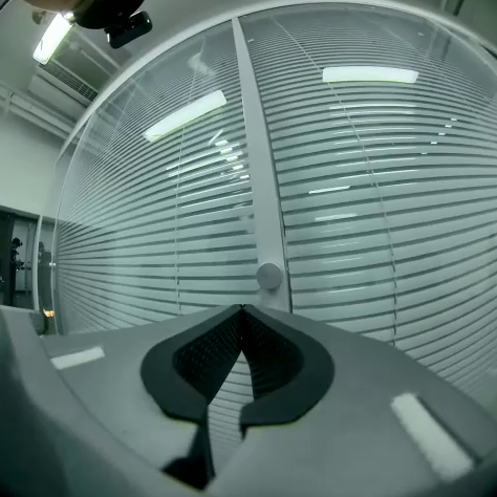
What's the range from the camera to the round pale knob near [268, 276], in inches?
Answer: 6.9 in
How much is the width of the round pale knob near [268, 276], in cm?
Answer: 3.0 cm
